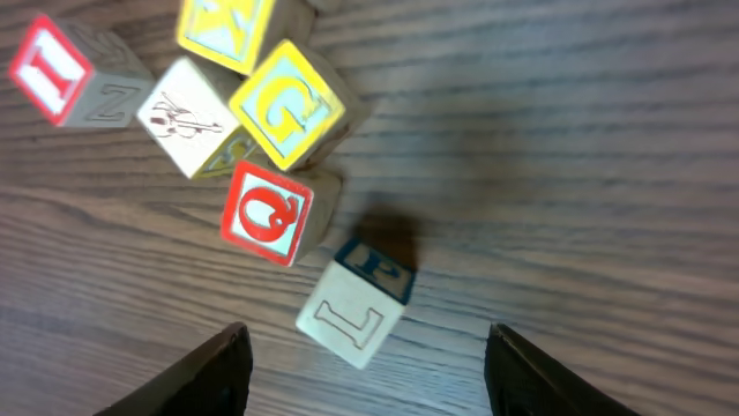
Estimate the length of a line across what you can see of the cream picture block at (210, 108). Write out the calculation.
Physical size: about 3.5 cm
Edge pixels: (165, 150), (239, 83)
Apparent size = sqrt((239 - 165)^2 + (150 - 83)^2) = 100 px
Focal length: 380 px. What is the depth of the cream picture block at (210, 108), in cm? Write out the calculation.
Depth = focal length * physical size / apparent size = 380 * 3.5 / 100 = 13.3 cm
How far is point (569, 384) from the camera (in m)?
0.063
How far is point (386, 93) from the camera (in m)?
0.140
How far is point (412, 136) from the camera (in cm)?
14.1
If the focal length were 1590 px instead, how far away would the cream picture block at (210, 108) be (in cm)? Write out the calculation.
Depth = focal length * physical size / apparent size = 1590 * 3.5 / 100 = 55.6 cm
